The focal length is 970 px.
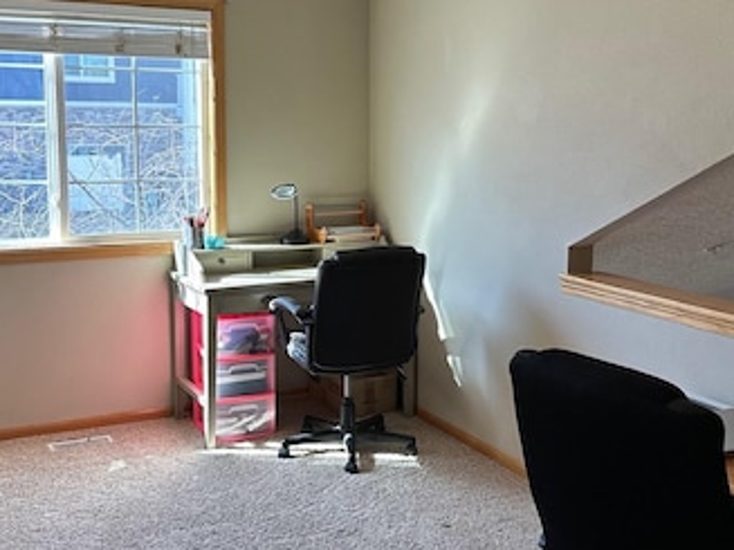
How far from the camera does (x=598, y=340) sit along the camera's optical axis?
142 inches

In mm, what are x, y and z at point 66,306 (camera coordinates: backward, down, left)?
(-4528, 144, 1400)

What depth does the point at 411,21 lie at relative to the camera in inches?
183

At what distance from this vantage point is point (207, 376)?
14.5 ft

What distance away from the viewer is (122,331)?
4.67 meters

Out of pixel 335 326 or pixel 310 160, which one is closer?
pixel 335 326

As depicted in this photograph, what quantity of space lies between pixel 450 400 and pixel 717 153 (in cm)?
205

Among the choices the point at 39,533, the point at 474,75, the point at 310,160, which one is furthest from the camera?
the point at 310,160

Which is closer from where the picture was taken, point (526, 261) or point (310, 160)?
point (526, 261)

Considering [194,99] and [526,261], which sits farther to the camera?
[194,99]

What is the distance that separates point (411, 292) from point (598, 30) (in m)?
1.38

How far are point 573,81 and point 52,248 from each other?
8.11 feet

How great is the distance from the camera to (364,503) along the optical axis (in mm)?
3811

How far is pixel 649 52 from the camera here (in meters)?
3.18

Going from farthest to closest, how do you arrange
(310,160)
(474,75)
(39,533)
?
1. (310,160)
2. (474,75)
3. (39,533)

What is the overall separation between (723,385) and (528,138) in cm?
131

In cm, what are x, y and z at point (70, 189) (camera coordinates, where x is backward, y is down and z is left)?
(-456, -40, 139)

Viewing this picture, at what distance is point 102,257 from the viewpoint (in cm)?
457

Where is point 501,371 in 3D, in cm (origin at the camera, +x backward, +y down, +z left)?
(-421, 42, -58)

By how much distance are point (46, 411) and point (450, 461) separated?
6.24 ft

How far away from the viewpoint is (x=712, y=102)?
116 inches

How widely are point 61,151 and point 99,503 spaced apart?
1.67 m

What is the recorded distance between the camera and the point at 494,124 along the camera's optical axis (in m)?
4.07
